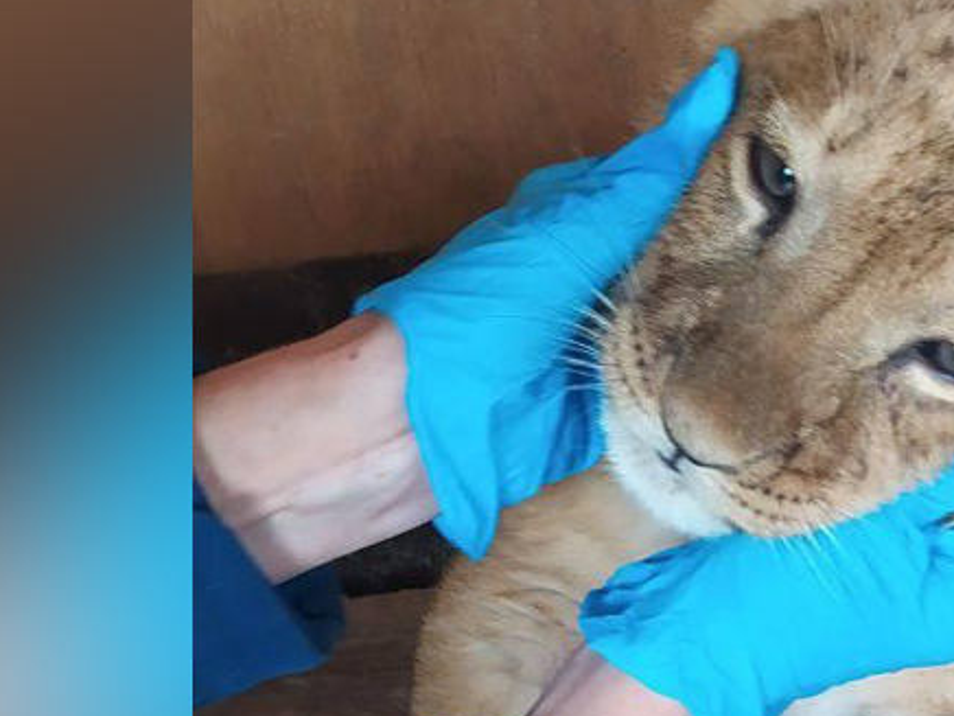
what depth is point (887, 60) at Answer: About 0.499 metres.
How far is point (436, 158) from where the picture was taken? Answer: About 0.686 metres.
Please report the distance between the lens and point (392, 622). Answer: About 0.704 metres.
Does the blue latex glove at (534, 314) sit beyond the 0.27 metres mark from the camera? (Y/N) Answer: Y.
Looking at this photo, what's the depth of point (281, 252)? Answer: About 0.713 metres.
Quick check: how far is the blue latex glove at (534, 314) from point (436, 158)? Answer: About 0.148 metres.
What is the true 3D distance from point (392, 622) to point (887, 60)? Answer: About 0.315 metres.
